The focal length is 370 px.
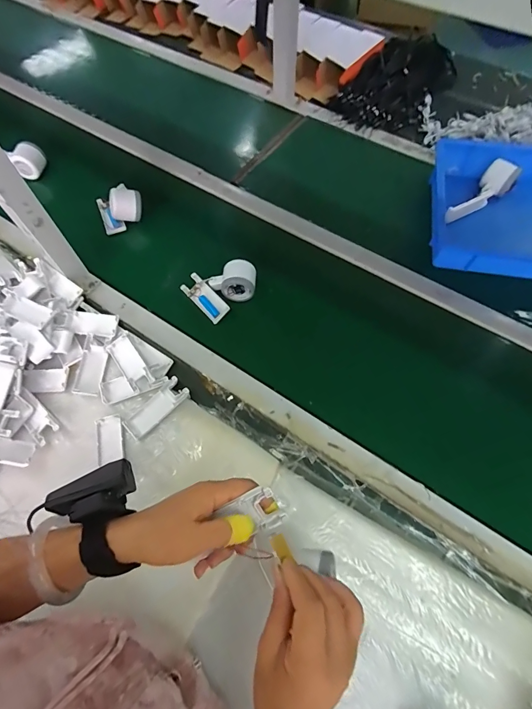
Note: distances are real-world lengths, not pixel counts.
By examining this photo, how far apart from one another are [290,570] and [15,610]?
23.2 centimetres

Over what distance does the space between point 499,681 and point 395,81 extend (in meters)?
1.171

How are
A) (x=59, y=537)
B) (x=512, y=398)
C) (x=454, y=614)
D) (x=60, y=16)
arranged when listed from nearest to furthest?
(x=59, y=537) < (x=454, y=614) < (x=512, y=398) < (x=60, y=16)

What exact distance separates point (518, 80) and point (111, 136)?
104.1 cm

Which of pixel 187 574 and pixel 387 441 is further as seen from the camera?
pixel 387 441

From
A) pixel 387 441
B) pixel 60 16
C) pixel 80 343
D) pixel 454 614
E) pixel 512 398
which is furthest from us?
pixel 60 16

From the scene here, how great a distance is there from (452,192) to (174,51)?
2.916 ft

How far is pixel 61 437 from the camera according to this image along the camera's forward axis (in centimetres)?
54.9

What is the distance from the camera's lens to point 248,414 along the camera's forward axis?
571mm

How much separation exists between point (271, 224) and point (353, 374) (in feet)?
1.287

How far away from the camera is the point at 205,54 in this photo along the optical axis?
3.375ft

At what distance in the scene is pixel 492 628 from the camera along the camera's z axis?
440 mm

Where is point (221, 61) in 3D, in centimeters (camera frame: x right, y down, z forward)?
(-12.3, -80.8, 101.7)

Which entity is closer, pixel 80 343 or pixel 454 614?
pixel 454 614

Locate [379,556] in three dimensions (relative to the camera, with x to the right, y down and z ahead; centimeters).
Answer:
(14.9, 26.6, 47.8)

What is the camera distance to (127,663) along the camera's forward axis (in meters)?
0.284

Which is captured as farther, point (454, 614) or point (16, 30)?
point (16, 30)

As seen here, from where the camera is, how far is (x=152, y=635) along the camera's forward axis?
0.440 m

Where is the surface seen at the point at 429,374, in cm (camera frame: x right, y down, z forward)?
(36.2, 4.5, 81.1)

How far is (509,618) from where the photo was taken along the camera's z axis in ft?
1.456

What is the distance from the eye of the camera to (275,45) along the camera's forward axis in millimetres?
869

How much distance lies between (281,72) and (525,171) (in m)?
0.601

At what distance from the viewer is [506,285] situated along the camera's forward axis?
69.2 centimetres
